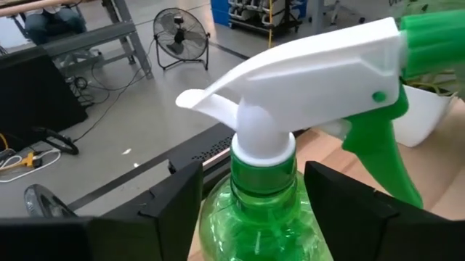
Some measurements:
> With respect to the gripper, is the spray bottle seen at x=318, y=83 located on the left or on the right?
right
